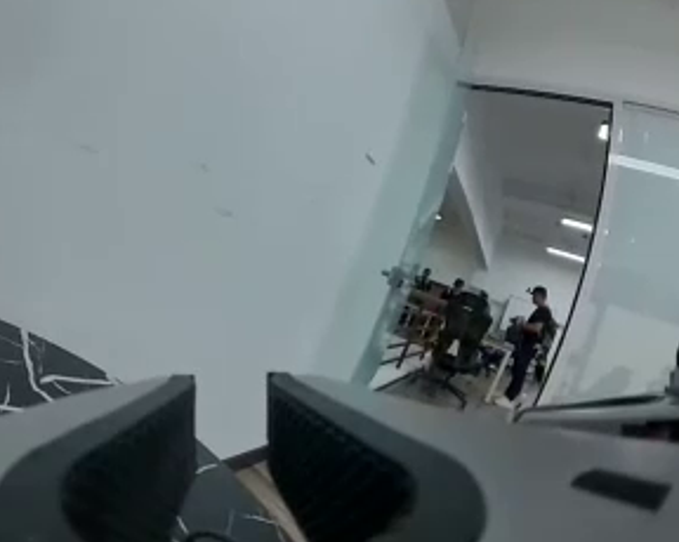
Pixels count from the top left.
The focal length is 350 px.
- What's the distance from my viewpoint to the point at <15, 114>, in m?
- 0.338 meters
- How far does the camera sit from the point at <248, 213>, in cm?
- 85.9 centimeters
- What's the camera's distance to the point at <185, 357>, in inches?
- 33.2 inches
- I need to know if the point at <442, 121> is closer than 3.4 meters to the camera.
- yep
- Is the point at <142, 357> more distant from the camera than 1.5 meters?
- nope
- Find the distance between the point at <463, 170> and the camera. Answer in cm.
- 319.3 centimeters
